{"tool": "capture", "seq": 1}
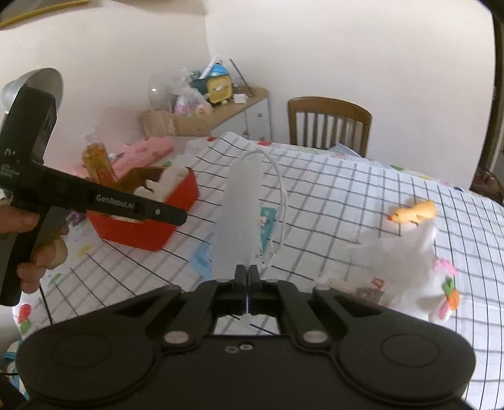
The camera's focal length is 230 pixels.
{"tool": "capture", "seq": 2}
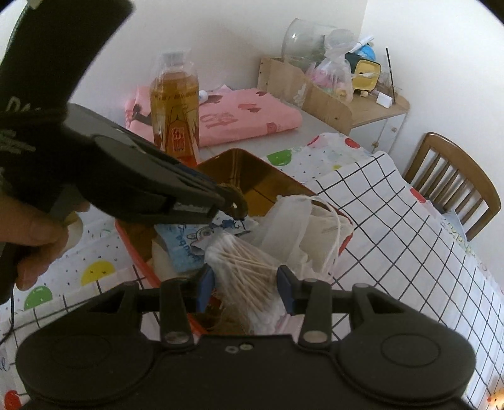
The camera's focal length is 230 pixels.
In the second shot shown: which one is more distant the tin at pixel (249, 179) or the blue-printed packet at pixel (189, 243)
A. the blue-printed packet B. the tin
B. the tin
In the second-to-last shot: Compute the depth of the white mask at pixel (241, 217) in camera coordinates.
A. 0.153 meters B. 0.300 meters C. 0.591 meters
A. 0.153 meters
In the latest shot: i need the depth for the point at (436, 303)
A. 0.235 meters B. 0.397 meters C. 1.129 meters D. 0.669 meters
A. 0.235 meters
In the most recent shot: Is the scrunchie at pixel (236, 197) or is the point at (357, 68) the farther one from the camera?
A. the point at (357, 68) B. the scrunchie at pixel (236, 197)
A. the point at (357, 68)
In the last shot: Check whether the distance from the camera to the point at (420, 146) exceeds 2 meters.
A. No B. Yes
A. No
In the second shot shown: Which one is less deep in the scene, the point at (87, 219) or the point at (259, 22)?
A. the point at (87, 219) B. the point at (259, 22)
A. the point at (87, 219)
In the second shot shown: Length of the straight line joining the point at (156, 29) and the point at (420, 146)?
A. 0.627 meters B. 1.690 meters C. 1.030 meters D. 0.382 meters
C. 1.030 meters
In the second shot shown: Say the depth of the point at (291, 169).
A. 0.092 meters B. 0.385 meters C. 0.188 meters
B. 0.385 meters
